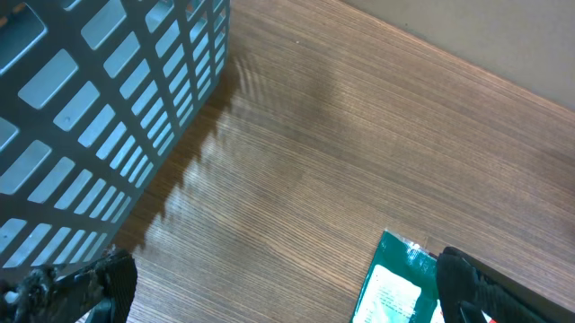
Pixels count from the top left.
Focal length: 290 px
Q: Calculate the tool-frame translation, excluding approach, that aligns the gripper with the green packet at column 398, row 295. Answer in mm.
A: 115 mm to the right, 185 mm down
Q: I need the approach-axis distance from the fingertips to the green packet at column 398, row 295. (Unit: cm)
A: Approximately 13.9 cm
